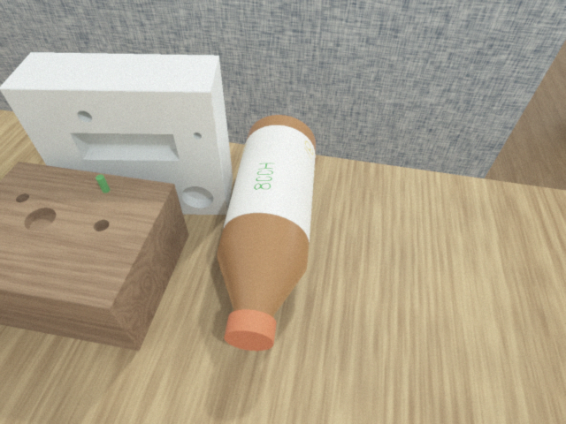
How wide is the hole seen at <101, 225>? about 1.0 centimetres
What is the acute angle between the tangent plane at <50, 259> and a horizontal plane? about 0 deg
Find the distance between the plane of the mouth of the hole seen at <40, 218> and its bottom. about 0.7 centimetres
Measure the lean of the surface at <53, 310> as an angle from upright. about 0 deg
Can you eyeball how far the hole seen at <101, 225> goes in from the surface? about 0.7 centimetres
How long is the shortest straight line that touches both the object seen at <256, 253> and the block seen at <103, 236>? about 3.6 centimetres
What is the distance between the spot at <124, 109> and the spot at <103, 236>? about 8.4 centimetres
